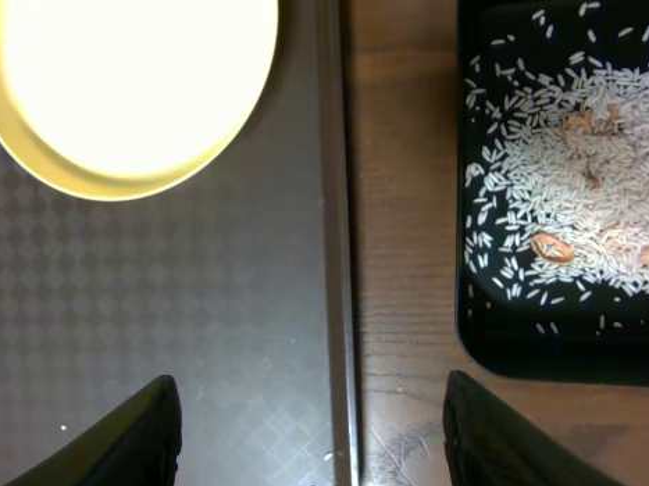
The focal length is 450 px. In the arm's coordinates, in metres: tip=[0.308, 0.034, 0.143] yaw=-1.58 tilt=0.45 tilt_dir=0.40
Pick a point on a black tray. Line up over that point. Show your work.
Black tray: pixel (638, 354)
Going straight down, the gripper lands at: (357, 308)
Gap right in the picture ≈ 0.136 m
Gap up in the picture ≈ -0.018 m
Picture right, in the arm's axes = (cos(yaw), sin(yaw)) = (cos(-1.58), sin(-1.58)) = (-0.009, -1.000)
Picture up, in the arm's axes = (-sin(yaw), cos(yaw)) = (1.000, -0.009)
Move = gap right × picture right + gap up × picture up = 0.136 × (-0.009, -1.000) + (-0.018) × (1.000, -0.009) = (-0.019, -0.136) m
Goal = tip + move = (0.308, 0.034) + (-0.019, -0.136) = (0.289, -0.102) m
Length of the move = √((-0.019)² + (-0.136)²) = 0.137 m
Lined up to begin with (within 0.02 m)? 0.137 ≥ 0.02, so no
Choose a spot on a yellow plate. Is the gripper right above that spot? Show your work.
Yellow plate: pixel (120, 81)
Going straight down, the gripper lands at: (357, 308)
Gap right in the picture ≈ -0.138 m
Gap up in the picture ≈ 0.129 m
Picture right, in the arm's axes = (cos(yaw), sin(yaw)) = (cos(-1.58), sin(-1.58)) = (-0.009, -1.000)
Picture up, in the arm's axes = (-sin(yaw), cos(yaw)) = (1.000, -0.009)
Move = gap right × picture right + gap up × picture up = -0.138 × (-0.009, -1.000) + 0.129 × (1.000, -0.009) = (0.130, 0.137) m
Goal = tip + move = (0.308, 0.034) + (0.130, 0.137) = (0.438, 0.171) m
Length of the move = √(0.130² + 0.137²) = 0.189 m
Lined up (within 0.02 m)? 0.189 ≥ 0.02, so no
